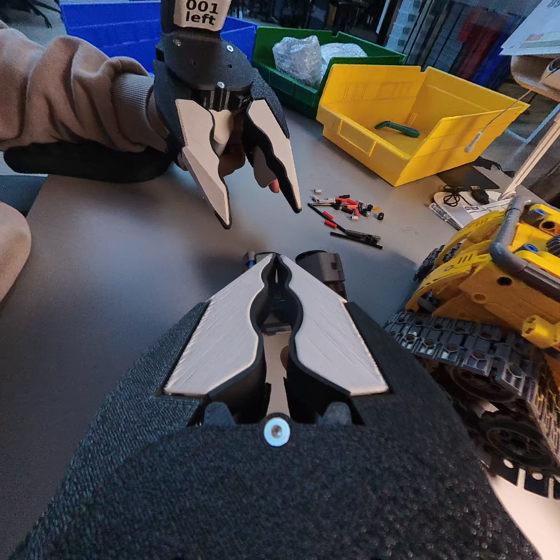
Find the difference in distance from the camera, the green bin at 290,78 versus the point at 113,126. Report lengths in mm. 211 millimetres
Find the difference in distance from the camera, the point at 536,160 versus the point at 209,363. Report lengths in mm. 244 millimetres
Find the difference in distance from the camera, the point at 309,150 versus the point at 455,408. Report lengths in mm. 235 millimetres
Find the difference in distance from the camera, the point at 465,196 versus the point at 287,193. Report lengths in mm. 174 millimetres
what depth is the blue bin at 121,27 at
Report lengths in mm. 433 millimetres
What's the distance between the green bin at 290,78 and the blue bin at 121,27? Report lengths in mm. 322 millimetres
